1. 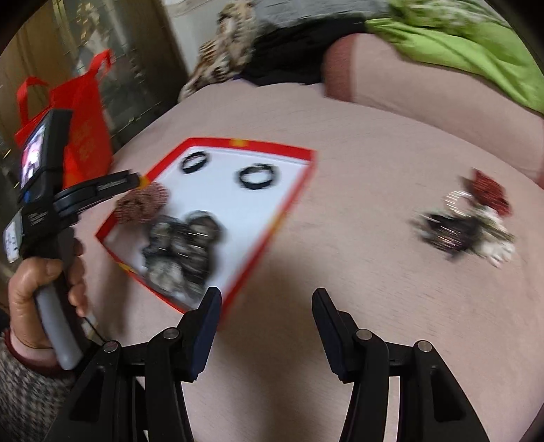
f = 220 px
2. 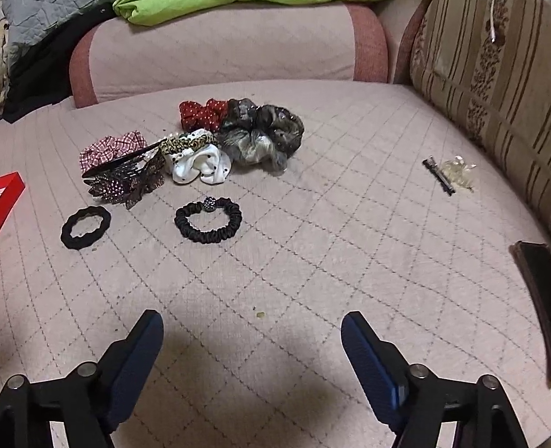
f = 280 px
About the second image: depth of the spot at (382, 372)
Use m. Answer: Maybe 0.07 m.
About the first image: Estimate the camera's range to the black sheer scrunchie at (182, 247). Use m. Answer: Approximately 0.18 m.
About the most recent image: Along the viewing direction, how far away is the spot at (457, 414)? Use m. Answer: Approximately 0.05 m.
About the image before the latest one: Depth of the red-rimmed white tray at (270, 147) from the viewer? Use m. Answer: Its depth is about 0.32 m.
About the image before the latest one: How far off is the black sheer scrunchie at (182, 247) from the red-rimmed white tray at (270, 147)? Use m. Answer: roughly 0.21 m
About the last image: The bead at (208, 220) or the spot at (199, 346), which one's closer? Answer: The spot at (199, 346) is closer to the camera.
